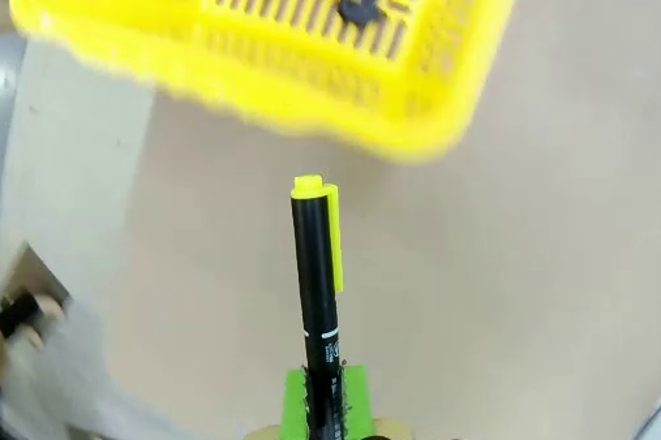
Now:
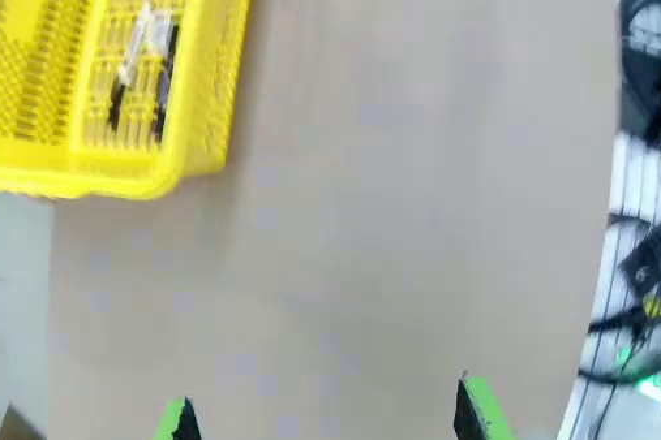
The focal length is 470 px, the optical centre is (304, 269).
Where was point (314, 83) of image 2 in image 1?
[532, 16]
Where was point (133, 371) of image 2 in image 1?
[231, 284]
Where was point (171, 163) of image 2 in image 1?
[457, 119]
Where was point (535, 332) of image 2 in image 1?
[652, 342]
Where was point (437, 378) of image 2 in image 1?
[556, 361]
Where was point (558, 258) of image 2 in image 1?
out of view
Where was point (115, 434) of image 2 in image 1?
[191, 345]
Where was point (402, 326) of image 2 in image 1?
[544, 304]
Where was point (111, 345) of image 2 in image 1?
[209, 250]
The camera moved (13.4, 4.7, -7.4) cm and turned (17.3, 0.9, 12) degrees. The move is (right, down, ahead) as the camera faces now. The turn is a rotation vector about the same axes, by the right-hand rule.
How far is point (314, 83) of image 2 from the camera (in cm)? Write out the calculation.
Same point in image 1: (532, 16)
Lens distortion: too large to triangulate
Depth ~ 44.4 cm
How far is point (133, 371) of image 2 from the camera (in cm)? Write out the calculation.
Same point in image 1: (231, 284)
Lens distortion: too large to triangulate
Depth ~ 50.1 cm
